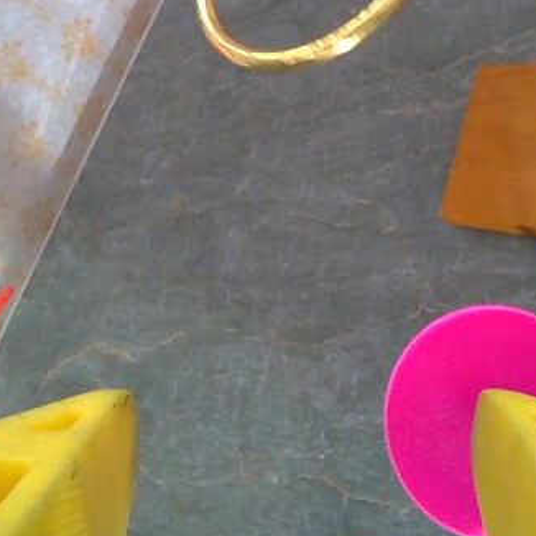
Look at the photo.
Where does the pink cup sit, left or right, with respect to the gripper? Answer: right
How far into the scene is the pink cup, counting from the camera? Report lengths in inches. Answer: ~10.6 in
